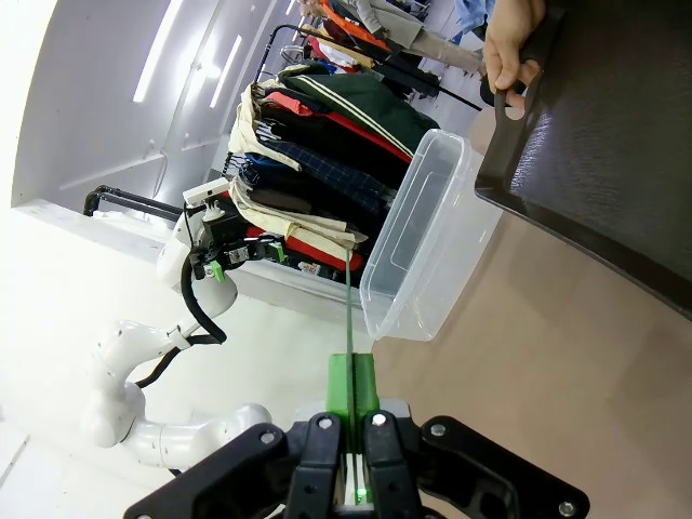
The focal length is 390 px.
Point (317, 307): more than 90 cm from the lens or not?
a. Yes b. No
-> a
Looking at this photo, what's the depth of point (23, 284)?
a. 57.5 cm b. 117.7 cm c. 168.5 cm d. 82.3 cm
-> c
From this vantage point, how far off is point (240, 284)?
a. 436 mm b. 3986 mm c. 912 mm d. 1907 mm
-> d
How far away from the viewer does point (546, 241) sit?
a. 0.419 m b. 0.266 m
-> a
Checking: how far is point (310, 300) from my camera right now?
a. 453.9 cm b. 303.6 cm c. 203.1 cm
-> c
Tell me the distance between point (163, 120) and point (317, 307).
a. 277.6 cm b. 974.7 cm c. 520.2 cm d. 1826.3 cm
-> a
